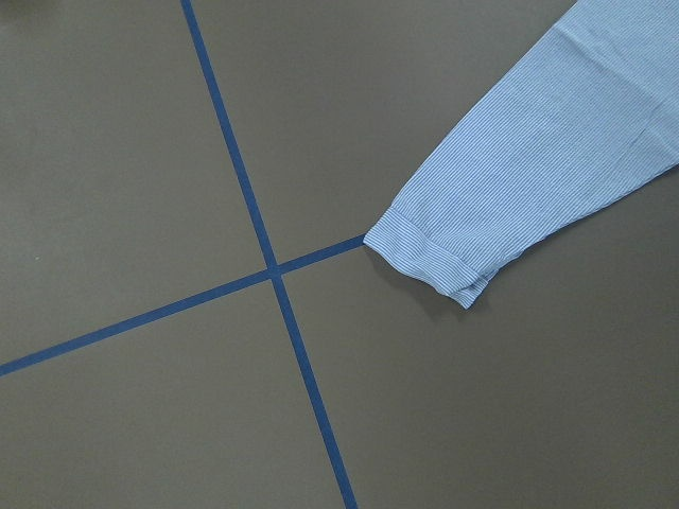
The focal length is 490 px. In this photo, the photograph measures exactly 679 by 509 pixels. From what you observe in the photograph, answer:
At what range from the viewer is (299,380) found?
447 mm

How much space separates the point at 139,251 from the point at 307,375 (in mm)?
201

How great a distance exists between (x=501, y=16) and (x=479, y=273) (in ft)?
0.858

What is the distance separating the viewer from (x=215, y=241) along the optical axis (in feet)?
1.550

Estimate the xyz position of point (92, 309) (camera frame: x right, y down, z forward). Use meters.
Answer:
(-0.235, 0.049, 0.469)

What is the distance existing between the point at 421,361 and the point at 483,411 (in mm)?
68

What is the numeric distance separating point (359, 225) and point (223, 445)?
23.5cm

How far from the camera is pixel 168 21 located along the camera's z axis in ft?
1.687

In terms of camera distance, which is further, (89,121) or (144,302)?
(89,121)

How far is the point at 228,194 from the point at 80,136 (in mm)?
169

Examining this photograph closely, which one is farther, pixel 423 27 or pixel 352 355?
pixel 423 27

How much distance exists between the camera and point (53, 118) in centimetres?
50.5

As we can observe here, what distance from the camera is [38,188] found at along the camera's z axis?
49.3 centimetres

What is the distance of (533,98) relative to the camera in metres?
0.475

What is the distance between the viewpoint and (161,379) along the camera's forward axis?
0.455 meters

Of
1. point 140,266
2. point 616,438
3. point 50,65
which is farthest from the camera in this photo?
point 50,65

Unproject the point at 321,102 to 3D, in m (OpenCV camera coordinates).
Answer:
(-0.018, -0.154, 0.489)

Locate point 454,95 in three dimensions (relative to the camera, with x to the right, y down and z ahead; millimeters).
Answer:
(112, -158, 481)

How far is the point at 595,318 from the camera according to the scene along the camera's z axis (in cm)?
43.9

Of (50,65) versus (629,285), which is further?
(50,65)

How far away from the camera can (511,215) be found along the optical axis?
1.504 feet

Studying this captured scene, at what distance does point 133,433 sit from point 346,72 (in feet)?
1.306

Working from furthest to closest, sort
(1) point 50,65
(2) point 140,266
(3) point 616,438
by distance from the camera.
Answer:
(1) point 50,65
(2) point 140,266
(3) point 616,438
